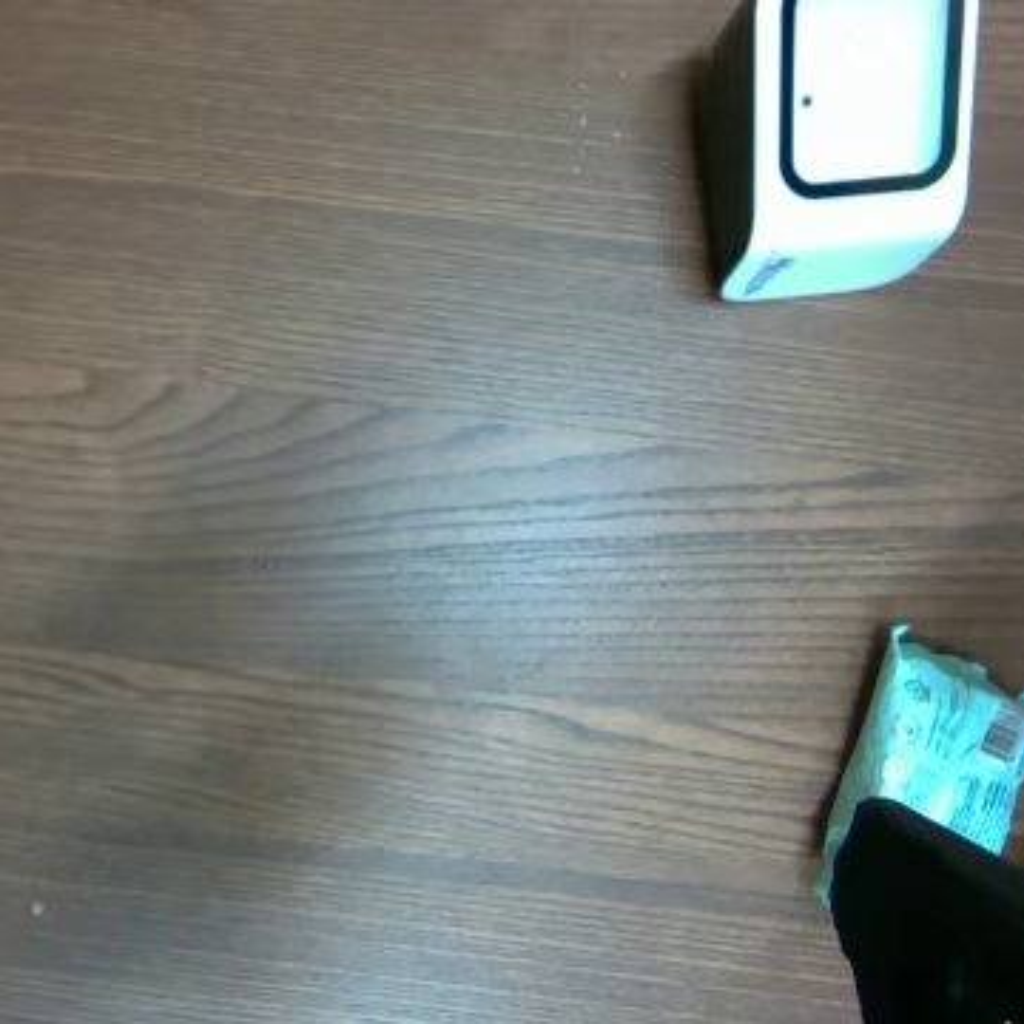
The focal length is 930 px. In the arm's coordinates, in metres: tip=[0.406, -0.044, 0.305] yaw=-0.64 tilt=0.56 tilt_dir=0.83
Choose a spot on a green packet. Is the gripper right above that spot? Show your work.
Green packet: at (948, 740)
Going straight down, the gripper lands at: (335, 665)
Offset right in the picture ≈ 0.259 m
Offset up in the picture ≈ -0.028 m
Picture right, in the arm's axes = (cos(yaw), sin(yaw)) = (cos(-0.64), sin(-0.64)) = (0.802, -0.597)
Picture up, in the arm's axes = (-sin(yaw), cos(yaw)) = (0.597, 0.802)
Move = offset right × picture right + offset up × picture up = 0.259 × (0.802, -0.597) + (-0.028) × (0.597, 0.802) = (0.191, -0.177) m
Target = tip + move = (0.406, -0.044) + (0.191, -0.177) = (0.597, -0.221) m
Length of the move = √(0.191² + (-0.177)²) = 0.260 m
Lined up (within 0.02 m)? 0.260 ≥ 0.02, so no
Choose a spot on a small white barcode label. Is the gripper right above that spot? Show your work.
Small white barcode label: at (1005, 735)
Going straight down, the gripper lands at: (335, 665)
Offset right in the picture ≈ 0.288 m
Offset up in the picture ≈ -0.026 m
Picture right, in the arm's axes = (cos(yaw), sin(yaw)) = (cos(-0.64), sin(-0.64)) = (0.802, -0.597)
Picture up, in the arm's axes = (-sin(yaw), cos(yaw)) = (0.597, 0.802)
Move = offset right × picture right + offset up × picture up = 0.288 × (0.802, -0.597) + (-0.026) × (0.597, 0.802) = (0.215, -0.193) m
Target = tip + move = (0.406, -0.044) + (0.215, -0.193) = (0.621, -0.237) m
Length of the move = √(0.215² + (-0.193)²) = 0.289 m
Lined up (within 0.02 m)? 0.289 ≥ 0.02, so no
